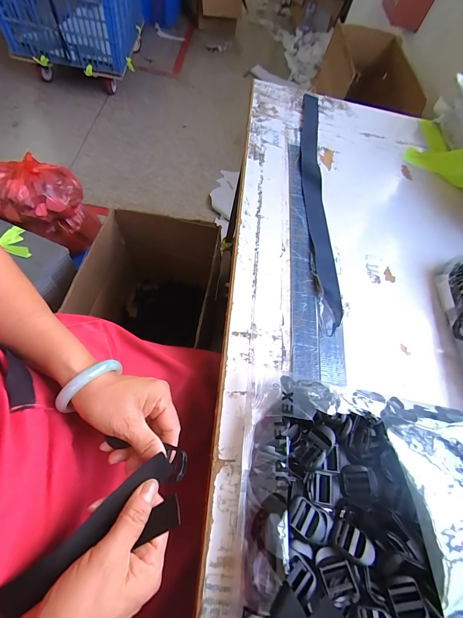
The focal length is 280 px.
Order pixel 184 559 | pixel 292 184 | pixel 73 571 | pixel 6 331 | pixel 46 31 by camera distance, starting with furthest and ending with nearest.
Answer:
pixel 46 31
pixel 292 184
pixel 184 559
pixel 6 331
pixel 73 571

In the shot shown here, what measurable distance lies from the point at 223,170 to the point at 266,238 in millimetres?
1243

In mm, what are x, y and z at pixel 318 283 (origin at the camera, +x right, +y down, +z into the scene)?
(135, -40, 438)

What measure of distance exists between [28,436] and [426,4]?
2.39 m

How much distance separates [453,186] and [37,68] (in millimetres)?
2195

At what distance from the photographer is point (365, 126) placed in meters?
0.70

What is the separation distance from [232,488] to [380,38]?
1.96 m

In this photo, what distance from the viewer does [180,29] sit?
1.88m

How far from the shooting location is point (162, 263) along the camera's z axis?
1073 millimetres

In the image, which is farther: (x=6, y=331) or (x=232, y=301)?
(x=232, y=301)

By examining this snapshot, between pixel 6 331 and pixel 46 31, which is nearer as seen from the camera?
pixel 6 331

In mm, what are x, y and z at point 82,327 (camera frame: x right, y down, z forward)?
(-205, 25, 390)

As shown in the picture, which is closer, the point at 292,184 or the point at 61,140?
the point at 292,184

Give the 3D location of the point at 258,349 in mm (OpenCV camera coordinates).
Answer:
(36, 55, 380)

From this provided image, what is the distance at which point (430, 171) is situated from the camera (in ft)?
2.11

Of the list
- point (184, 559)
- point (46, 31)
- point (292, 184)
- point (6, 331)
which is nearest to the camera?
point (6, 331)

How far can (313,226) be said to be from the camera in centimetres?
49.5

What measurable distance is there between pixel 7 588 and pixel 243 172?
0.60 meters

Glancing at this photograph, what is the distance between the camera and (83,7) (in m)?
1.34

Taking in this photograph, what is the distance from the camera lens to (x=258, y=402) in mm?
335

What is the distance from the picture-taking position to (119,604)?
195 mm

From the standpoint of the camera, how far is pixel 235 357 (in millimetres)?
370

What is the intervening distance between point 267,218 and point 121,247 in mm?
715
